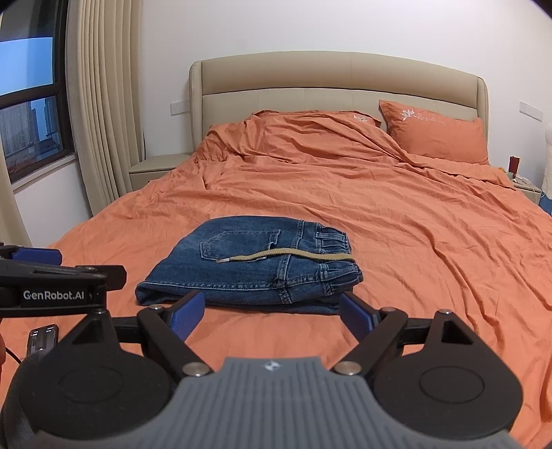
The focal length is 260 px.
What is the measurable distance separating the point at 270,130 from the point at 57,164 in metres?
1.184

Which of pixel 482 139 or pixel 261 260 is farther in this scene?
pixel 482 139

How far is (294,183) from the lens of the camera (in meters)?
0.831

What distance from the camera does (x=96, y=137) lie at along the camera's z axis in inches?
45.35

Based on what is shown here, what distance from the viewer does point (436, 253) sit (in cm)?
47.8

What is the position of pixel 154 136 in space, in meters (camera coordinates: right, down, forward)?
(-0.906, -0.731, 1.713)

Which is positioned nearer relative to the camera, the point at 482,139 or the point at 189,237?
the point at 189,237

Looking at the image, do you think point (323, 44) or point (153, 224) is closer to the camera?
point (153, 224)

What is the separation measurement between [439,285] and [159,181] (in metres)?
0.961

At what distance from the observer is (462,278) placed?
38.3 centimetres

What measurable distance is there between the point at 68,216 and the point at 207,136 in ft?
3.044

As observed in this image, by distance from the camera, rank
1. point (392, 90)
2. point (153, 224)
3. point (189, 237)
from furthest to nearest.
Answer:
point (392, 90), point (153, 224), point (189, 237)

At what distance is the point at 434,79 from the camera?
1141 mm

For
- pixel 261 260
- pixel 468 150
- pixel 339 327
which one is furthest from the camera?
pixel 468 150

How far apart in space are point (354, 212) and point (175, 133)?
5.110 ft

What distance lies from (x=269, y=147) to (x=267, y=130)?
11.6 cm

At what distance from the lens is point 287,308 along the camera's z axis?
14.26 inches

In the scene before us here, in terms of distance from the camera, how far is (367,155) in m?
1.035

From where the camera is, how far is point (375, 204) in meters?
0.677

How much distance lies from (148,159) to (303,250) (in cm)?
168.7

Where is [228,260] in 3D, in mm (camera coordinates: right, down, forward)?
(-72, 45, 402)

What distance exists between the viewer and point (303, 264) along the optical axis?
382mm

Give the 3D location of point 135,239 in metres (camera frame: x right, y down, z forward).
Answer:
(-0.318, 0.015, 0.533)
